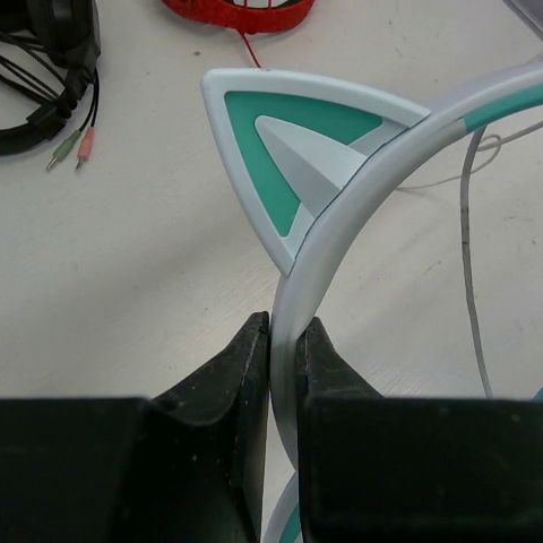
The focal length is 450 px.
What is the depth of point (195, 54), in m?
0.46
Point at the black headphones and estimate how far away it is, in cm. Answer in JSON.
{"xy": [65, 25], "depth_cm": 37.2}
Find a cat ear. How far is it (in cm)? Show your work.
Pixel: (295, 135)
Endpoints: (219, 70), (347, 184)
Size in the image = sqrt((347 - 219)^2 + (184 - 70)^2) = 171 px
Actual size: about 4.0 cm
Depth = focal length * actual size / size in the image = 450 * 4.0 / 171 = 10.5 cm
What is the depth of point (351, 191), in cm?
10.8
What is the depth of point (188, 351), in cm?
37.4
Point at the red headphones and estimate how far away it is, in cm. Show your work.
Pixel: (248, 19)
Endpoints: (182, 16), (304, 16)
Size in the image = 304 - 182 = 122 px
Actual size: about 13.0 cm
Depth = focal length * actual size / size in the image = 450 * 13.0 / 122 = 48.0 cm
